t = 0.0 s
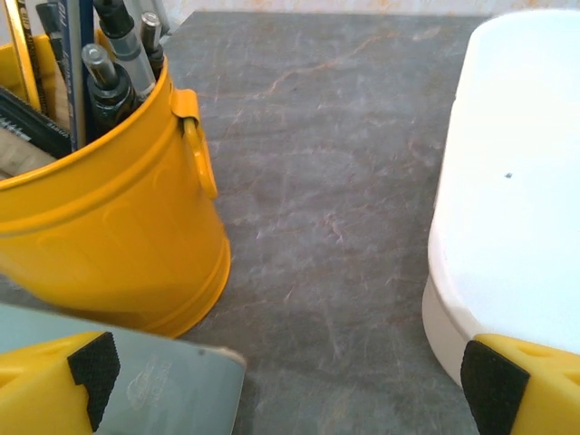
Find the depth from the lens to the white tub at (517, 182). around 21.8 cm
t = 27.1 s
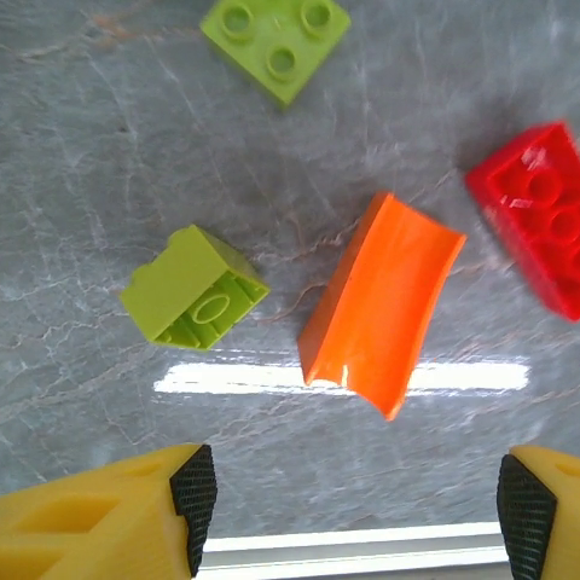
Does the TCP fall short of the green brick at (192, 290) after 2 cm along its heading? yes
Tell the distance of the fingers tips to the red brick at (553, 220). around 11.4 cm
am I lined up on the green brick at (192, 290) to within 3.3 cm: no
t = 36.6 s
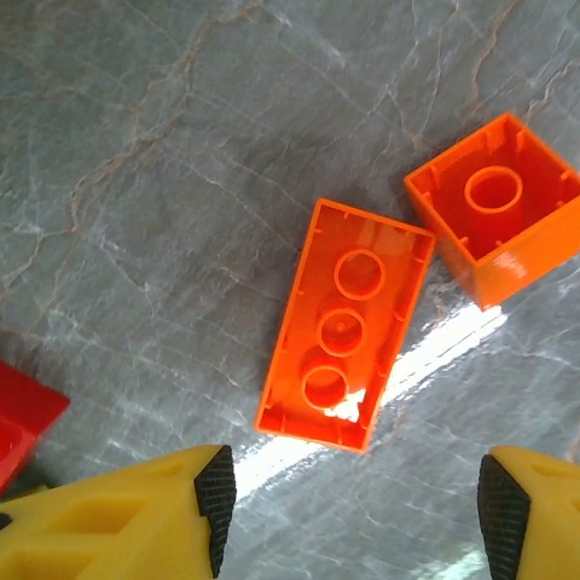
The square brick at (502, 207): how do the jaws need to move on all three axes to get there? right 3.3 cm, up 4.2 cm, forward 3.8 cm
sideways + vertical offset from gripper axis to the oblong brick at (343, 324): left 0.4 cm, up 0.8 cm
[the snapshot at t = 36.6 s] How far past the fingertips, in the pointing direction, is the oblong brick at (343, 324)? around 4.2 cm
